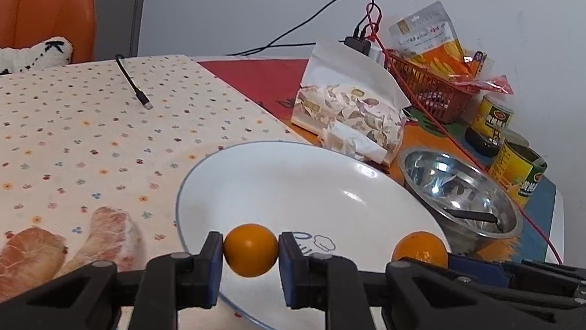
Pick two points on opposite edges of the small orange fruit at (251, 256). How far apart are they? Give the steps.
Actual size ~ 2.2 cm
Endpoints: (251, 223), (251, 276)
Apparent size = 276 - 223 = 53 px
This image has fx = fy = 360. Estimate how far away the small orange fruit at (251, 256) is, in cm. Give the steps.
Distance from the camera = focal length * actual size / apparent size = 360 * 2.2 / 53 = 14.9 cm
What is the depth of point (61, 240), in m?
0.21
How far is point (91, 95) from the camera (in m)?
0.41
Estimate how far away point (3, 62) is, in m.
0.65
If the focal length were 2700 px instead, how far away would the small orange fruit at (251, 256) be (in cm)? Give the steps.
Distance from the camera = focal length * actual size / apparent size = 2700 * 2.2 / 53 = 112.1 cm
